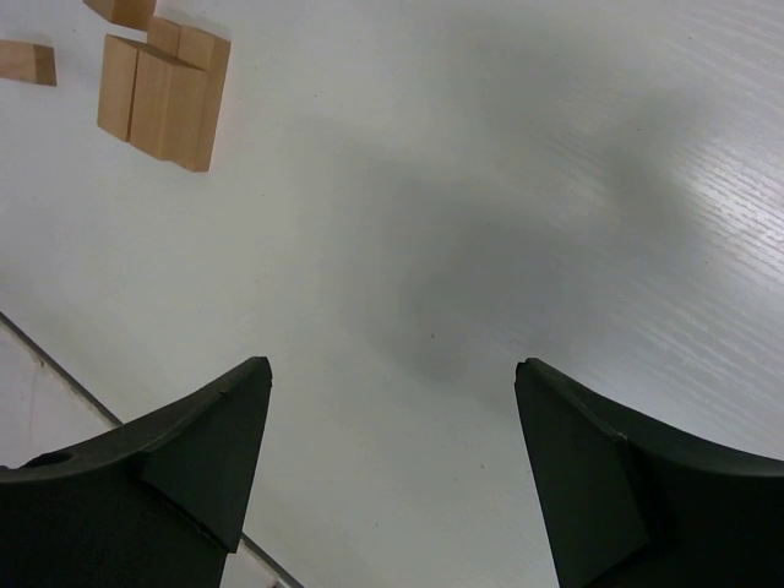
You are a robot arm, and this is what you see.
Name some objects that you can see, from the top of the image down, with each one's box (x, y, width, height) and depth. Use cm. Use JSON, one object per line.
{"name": "wooden block", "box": [147, 16, 34, 40], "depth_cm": 26.6}
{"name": "wooden block", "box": [174, 27, 56, 145], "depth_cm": 25.6}
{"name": "wooden block", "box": [97, 36, 49, 105], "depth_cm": 25.6}
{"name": "wooden block", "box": [0, 40, 56, 46], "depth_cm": 32.0}
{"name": "wooden block", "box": [130, 50, 77, 110], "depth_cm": 24.5}

